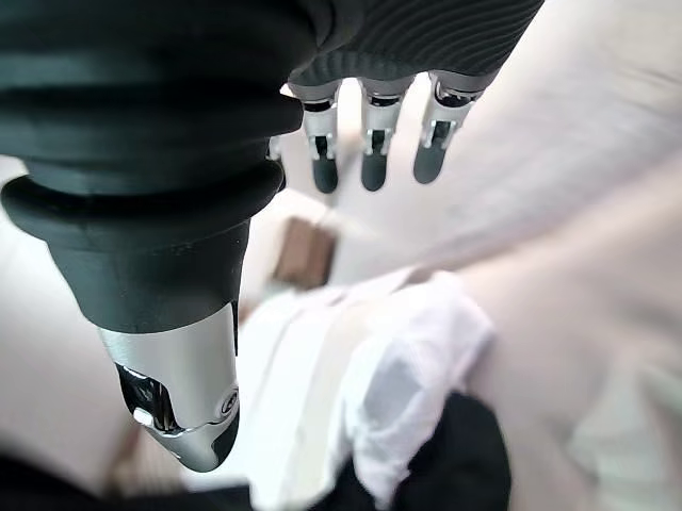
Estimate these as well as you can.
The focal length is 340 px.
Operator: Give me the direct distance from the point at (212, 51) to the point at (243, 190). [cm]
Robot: About 2.1 cm.
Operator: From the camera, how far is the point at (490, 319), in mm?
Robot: About 408 mm.
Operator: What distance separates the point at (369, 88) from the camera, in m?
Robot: About 0.132 m.
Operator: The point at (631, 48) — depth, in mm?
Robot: About 736 mm.
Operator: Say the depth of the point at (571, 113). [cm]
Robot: About 84.7 cm.
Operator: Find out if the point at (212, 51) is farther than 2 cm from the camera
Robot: Yes.
